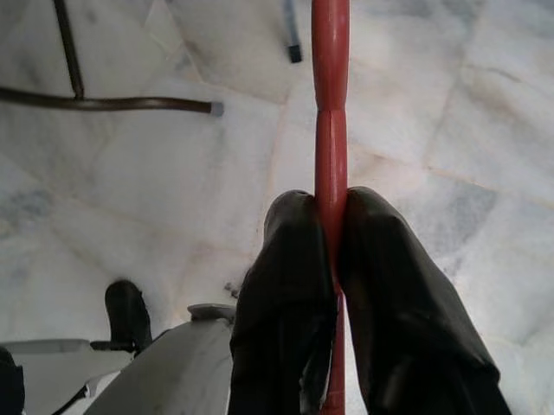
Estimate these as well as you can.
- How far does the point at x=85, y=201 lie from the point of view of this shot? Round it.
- around 67 centimetres
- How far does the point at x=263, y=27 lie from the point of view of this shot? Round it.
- around 67 centimetres
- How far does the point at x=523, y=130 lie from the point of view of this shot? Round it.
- around 65 centimetres
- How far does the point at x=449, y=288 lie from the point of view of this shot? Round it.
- around 7 centimetres
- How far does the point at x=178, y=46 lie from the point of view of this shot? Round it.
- around 68 centimetres
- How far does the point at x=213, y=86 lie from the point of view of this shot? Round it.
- around 67 centimetres
